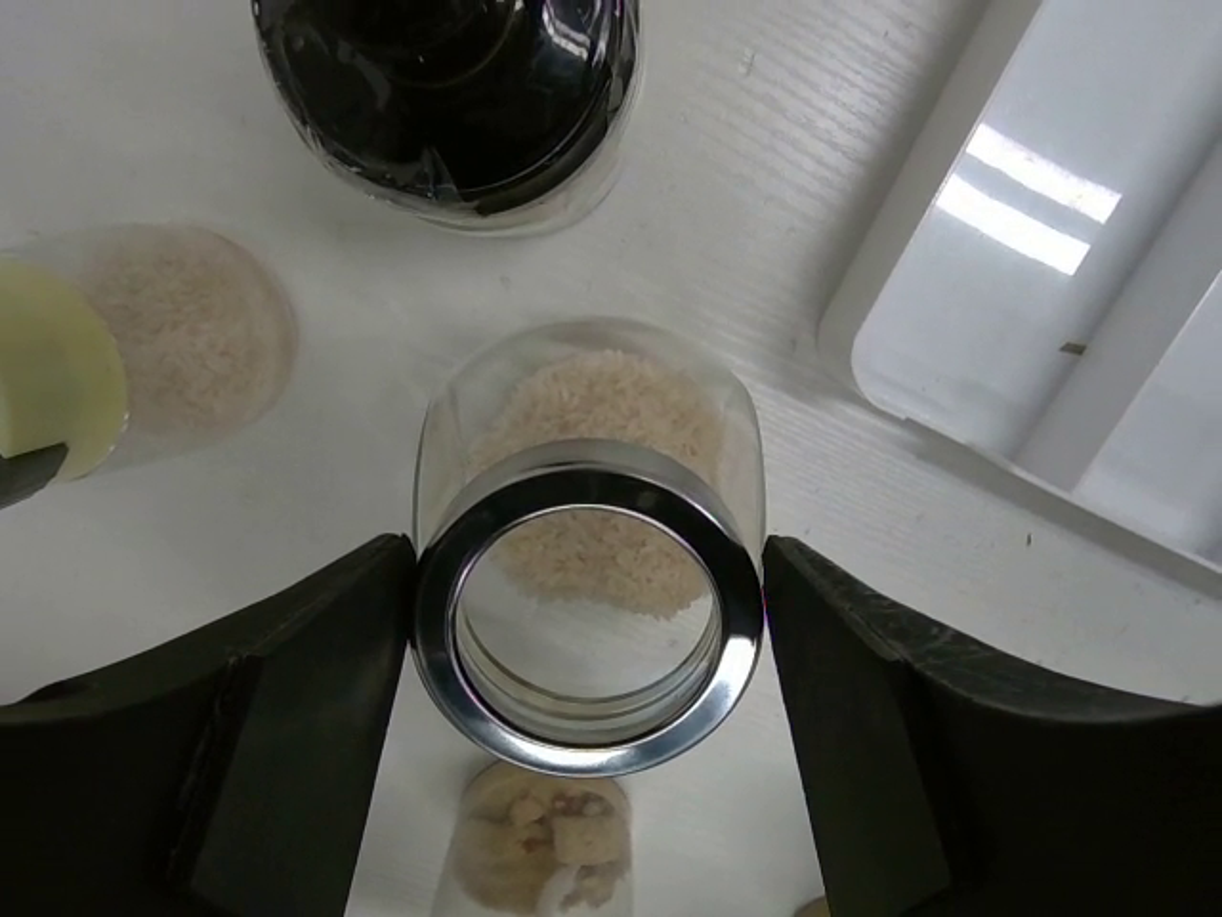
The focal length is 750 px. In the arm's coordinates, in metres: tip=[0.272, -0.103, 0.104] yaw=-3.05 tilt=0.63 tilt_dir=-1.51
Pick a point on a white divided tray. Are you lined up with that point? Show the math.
White divided tray: pixel (1024, 310)
Where the gripper would land if lowered straight down: (592, 446)
Offset right in the image ≈ 0.131 m
Offset up in the image ≈ 0.041 m
Image right, in the arm's axes = (cos(yaw), sin(yaw)) = (cos(-3.05), sin(-3.05)) = (-0.996, -0.091)
Image up, in the arm's axes = (-sin(yaw), cos(yaw)) = (0.091, -0.996)
Move = offset right · image right + offset up · image up = 0.131 · (-0.996, -0.091) + 0.041 · (0.091, -0.996) = (-0.127, -0.053) m
Goal = tip + move = (0.272, -0.103) + (-0.127, -0.053) = (0.145, -0.156) m
Distance to move = √((-0.127)² + (-0.053)²) = 0.138 m
Lined up (within 0.02 m)? 0.138 ≥ 0.02, so no
